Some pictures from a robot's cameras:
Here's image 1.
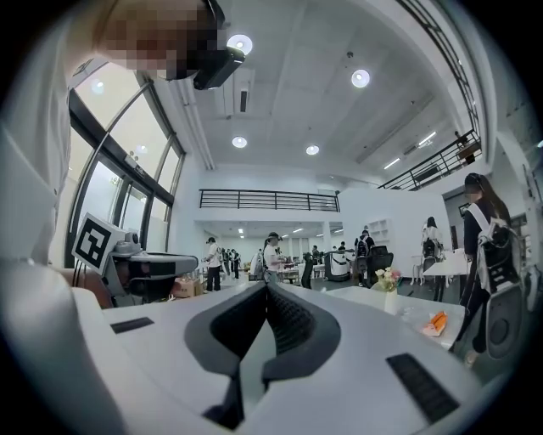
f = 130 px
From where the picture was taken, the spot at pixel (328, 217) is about 5.22 m away.
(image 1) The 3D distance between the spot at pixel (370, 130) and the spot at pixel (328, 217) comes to 4.43 m.
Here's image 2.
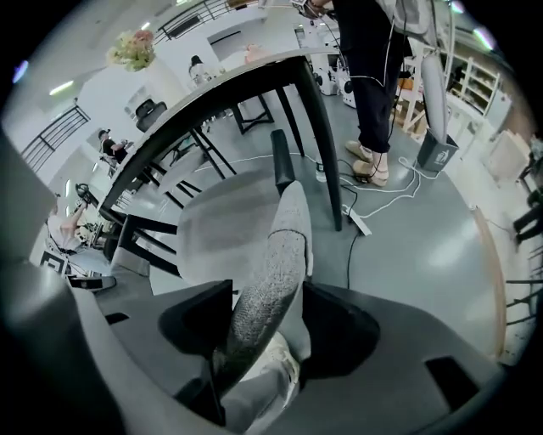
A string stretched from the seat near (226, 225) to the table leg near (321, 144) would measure 0.34 m.
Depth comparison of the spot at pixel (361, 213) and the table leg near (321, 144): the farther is the spot at pixel (361, 213).
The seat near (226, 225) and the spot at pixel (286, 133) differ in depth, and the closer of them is the seat near (226, 225).
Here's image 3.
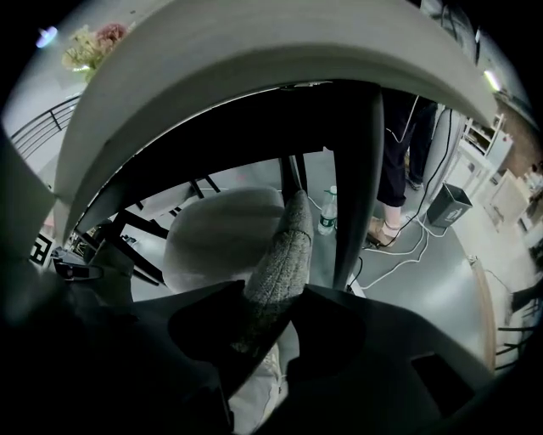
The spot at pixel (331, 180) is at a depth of 1.05 m.
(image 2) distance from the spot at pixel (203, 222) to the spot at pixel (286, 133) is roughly 1.35 m
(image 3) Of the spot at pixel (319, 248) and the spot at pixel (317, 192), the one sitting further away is the spot at pixel (317, 192).
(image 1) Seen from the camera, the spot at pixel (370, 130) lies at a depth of 4.07 m.
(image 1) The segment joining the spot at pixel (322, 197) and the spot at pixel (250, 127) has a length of 4.48 m.
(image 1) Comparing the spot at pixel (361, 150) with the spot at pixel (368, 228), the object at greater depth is the spot at pixel (361, 150).
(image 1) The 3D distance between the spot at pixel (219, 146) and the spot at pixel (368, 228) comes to 7.01 m.
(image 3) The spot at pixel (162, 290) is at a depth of 0.75 m.
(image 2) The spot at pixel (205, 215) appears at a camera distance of 0.40 m.
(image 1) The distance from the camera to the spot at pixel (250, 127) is 4.45 m.
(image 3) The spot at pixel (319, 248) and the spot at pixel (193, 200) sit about 1.36 m from each other.
